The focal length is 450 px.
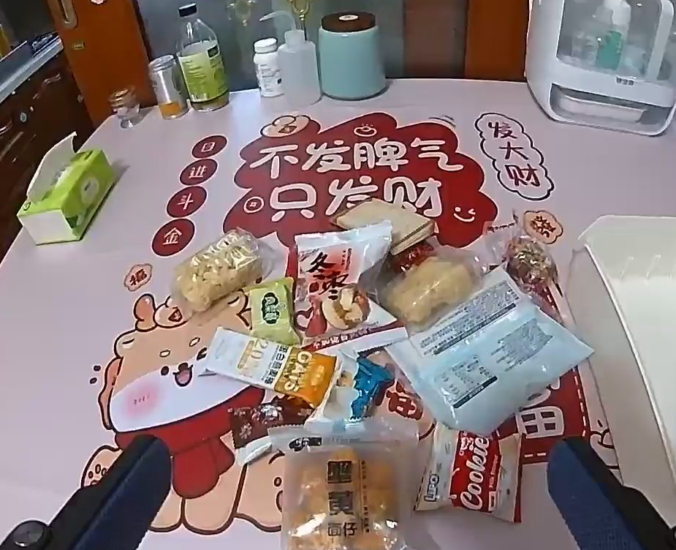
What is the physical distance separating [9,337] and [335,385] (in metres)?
0.418

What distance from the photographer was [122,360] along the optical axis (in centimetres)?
40.7

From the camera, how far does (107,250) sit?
1.707 ft

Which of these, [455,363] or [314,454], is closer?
[314,454]

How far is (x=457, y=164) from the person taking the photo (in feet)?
1.870

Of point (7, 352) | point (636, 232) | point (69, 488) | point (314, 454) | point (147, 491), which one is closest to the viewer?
point (147, 491)

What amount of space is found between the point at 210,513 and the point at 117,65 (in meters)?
0.817

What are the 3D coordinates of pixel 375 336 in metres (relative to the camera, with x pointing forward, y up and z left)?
(0.370, -0.050, -0.031)

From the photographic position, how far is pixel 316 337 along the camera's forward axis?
0.379m

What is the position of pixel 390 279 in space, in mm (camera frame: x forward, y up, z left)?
(403, -4, -47)

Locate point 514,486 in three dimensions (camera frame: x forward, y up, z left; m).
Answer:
(0.286, -0.154, -0.130)

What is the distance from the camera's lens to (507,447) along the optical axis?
295 mm

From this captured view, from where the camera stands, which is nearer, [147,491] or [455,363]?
[147,491]

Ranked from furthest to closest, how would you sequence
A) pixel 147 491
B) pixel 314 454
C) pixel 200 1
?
pixel 200 1, pixel 314 454, pixel 147 491

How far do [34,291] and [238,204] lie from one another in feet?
0.971

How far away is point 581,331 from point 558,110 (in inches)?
16.71

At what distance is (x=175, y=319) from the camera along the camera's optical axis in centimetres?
43.6

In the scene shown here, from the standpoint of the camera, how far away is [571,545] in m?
0.257

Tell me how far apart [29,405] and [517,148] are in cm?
69.4

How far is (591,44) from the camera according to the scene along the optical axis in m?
0.543

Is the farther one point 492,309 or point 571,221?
point 571,221

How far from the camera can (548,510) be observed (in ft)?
0.918

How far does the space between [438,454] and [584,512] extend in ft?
0.778
